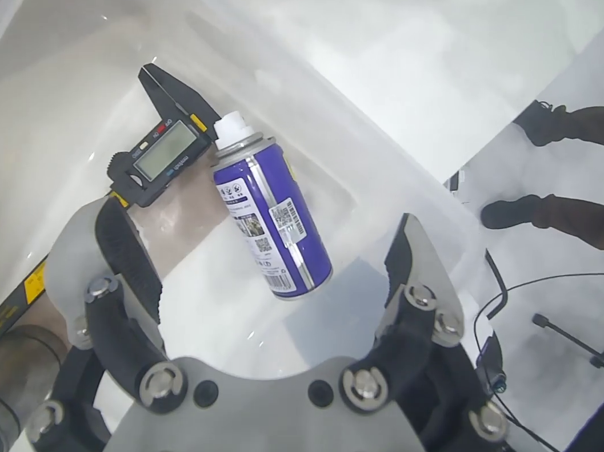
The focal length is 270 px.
1. distance camera the dull metal sleeve at [0, 382]
In centimeters, please.
14.7
2. Could you tell me whether the blue spray can at [270, 217] would fit into a gap 2 centimeters wide?
No.
3. Sanity check: how long is the blue spray can at [270, 217] really? In centimeters, please.
11.2
